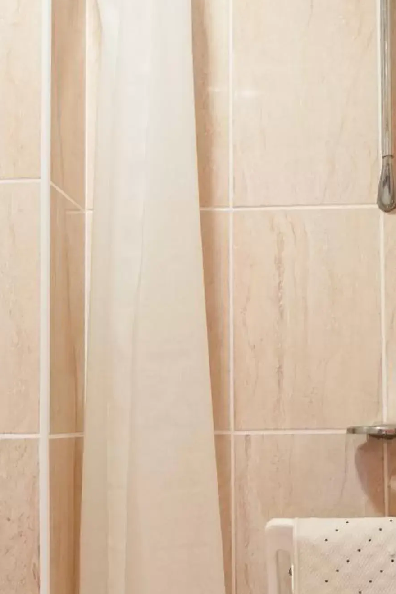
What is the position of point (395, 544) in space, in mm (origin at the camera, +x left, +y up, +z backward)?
(-297, -372, -1288)

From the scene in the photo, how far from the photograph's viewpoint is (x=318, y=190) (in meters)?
1.53

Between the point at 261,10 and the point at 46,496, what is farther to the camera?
the point at 261,10

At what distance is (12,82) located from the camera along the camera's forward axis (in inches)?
55.2

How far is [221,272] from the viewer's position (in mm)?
1535

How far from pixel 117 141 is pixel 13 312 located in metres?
0.30

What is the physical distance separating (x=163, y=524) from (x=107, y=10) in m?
0.79

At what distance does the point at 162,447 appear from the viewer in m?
1.30

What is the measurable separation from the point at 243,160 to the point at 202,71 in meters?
0.17

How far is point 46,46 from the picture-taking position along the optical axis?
1.41 metres

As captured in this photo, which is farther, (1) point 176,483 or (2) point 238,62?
(2) point 238,62

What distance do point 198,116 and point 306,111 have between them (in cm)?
19

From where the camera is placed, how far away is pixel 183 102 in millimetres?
1384

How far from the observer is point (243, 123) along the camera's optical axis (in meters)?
1.57

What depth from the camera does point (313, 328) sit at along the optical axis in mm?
1499

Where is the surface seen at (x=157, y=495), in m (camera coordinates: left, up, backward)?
(0.06, -0.29, -1.29)

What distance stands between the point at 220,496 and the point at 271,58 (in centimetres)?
75

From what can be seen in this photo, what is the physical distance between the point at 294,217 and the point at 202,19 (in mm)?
381

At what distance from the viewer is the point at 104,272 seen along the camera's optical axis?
53.6 inches

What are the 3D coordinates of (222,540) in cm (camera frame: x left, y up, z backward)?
(-4, -40, -143)

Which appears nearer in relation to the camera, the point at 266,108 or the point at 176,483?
the point at 176,483
